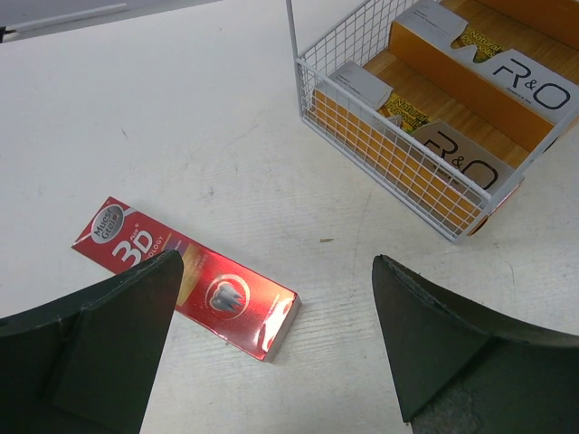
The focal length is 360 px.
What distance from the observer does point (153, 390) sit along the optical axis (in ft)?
0.946

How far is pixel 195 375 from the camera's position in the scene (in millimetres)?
290

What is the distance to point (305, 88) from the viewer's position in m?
0.336

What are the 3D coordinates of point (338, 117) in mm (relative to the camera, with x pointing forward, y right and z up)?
(324, 47, 94)

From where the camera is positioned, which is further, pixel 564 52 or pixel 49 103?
pixel 49 103

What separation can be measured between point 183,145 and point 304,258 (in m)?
0.182

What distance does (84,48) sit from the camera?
1.499ft

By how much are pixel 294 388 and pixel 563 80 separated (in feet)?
1.107

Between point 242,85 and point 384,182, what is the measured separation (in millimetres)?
198

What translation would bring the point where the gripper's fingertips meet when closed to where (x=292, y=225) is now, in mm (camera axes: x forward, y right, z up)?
(182, 10, 13)

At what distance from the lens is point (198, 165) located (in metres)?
0.368

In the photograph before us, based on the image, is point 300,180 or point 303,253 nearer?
point 303,253

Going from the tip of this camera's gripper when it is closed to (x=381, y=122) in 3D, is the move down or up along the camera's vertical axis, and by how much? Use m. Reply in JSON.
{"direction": "up", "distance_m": 0.096}

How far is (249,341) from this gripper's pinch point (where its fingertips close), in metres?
0.130

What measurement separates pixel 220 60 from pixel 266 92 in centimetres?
7.9

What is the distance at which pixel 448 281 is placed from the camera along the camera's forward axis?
0.297 metres

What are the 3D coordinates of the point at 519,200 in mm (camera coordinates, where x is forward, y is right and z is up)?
(317, 209, 19)

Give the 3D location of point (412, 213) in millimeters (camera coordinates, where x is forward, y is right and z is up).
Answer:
(323, 113, 7)

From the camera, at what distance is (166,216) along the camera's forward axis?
13.74 inches

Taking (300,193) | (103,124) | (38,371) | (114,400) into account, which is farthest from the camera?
(103,124)

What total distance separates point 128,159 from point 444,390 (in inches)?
14.86

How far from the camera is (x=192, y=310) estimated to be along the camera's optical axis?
270 mm

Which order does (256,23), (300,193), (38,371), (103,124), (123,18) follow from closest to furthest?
(38,371)
(300,193)
(103,124)
(256,23)
(123,18)

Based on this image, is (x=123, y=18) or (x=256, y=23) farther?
(x=123, y=18)

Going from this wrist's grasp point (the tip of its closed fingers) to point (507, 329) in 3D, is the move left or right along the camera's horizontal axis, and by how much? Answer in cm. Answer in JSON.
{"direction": "right", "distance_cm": 5.1}

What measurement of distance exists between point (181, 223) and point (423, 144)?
0.230m

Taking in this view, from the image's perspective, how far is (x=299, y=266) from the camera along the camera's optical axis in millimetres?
316
